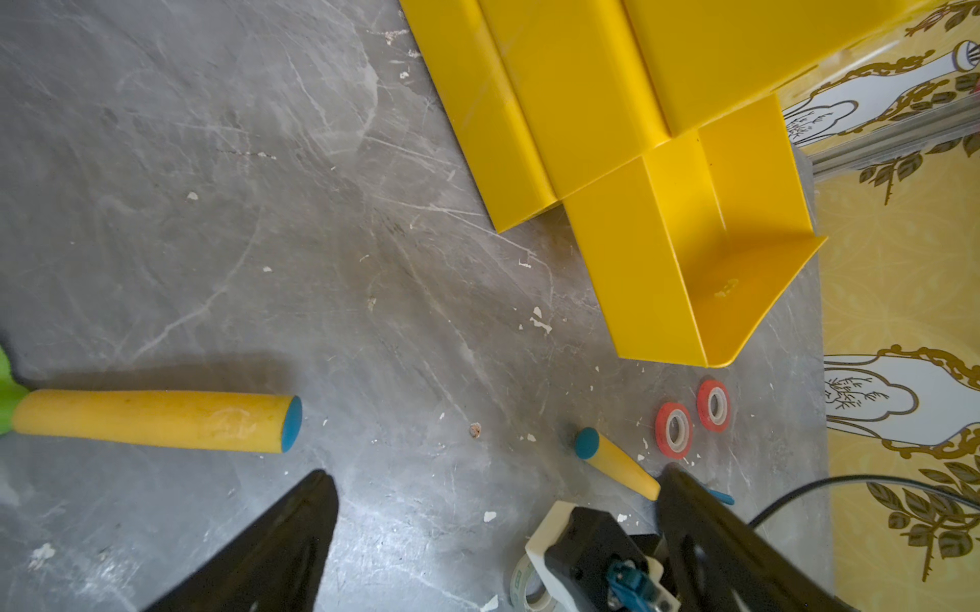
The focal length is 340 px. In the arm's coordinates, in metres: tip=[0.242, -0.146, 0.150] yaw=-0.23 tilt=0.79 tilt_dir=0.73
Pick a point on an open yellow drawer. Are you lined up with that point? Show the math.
Open yellow drawer: pixel (743, 254)
Spot straight below the gripper: (378, 412)
Gap right in the image ≈ 0.277 m
Gap up in the image ≈ 0.112 m
Image right, in the arm's axes = (cos(yaw), sin(yaw)) = (cos(-0.23), sin(-0.23)) = (0.974, -0.228)
Image up, in the arm's axes = (-sin(yaw), cos(yaw)) = (0.228, 0.974)
Move = gap right * image right + gap up * image up = 0.277 * (0.974, -0.228) + 0.112 * (0.228, 0.974) = (0.295, 0.046) m
Target = tip + move = (0.242, -0.146) + (0.295, 0.046) = (0.537, -0.100) m
Length of the move = sqrt(0.295^2 + 0.046^2) = 0.299 m
Lined up (within 0.02 m)? 0.299 >= 0.02, so no
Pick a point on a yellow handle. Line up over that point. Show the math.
Yellow handle: pixel (618, 463)
Spot straight below the gripper: (378, 412)
Gap right in the image ≈ 0.195 m
Gap up in the image ≈ -0.052 m
Image right, in the arm's axes = (cos(yaw), sin(yaw)) = (cos(-0.23), sin(-0.23)) = (0.974, -0.228)
Image up, in the arm's axes = (-sin(yaw), cos(yaw)) = (0.228, 0.974)
Move = gap right * image right + gap up * image up = 0.195 * (0.974, -0.228) + (-0.052) * (0.228, 0.974) = (0.178, -0.095) m
Target = tip + move = (0.242, -0.146) + (0.178, -0.095) = (0.420, -0.241) m
Length of the move = sqrt(0.178^2 + (-0.095)^2) = 0.202 m
Already lined up (within 0.02 m)? 0.202 >= 0.02, so no
